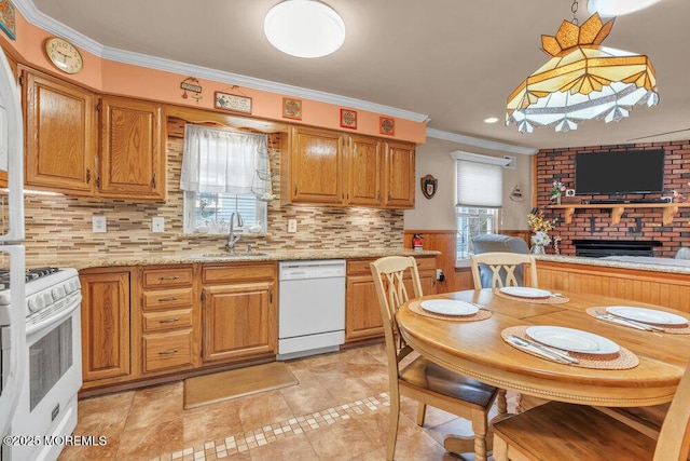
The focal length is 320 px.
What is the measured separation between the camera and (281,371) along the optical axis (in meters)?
2.54

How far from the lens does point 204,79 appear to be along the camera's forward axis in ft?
8.71

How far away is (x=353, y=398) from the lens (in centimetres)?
217

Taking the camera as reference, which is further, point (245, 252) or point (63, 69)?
point (245, 252)

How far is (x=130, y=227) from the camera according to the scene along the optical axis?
2643mm

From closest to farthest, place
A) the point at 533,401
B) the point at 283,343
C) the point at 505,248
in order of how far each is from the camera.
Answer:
the point at 533,401
the point at 283,343
the point at 505,248

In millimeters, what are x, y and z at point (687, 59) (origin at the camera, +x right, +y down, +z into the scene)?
(2607, -1298, 2471)

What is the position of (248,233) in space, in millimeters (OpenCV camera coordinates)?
(-910, 31, 3061)

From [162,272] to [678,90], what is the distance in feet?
15.5

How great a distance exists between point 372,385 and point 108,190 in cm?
239

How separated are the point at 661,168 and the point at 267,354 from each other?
19.9 ft

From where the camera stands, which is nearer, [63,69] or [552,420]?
[552,420]

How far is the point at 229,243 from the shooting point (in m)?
2.91

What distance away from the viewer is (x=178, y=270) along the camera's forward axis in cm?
236

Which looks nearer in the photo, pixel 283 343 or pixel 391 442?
pixel 391 442

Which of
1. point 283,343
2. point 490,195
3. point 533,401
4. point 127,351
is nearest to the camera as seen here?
point 533,401

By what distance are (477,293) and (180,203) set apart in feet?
8.12

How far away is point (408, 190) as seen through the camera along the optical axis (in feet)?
11.9

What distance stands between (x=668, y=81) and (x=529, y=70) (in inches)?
52.5

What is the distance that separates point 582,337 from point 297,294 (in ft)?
6.72

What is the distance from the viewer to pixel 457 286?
4.49 m

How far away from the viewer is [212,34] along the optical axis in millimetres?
2154

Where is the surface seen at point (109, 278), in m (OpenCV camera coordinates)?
(-1.55, 0.31, 2.14)
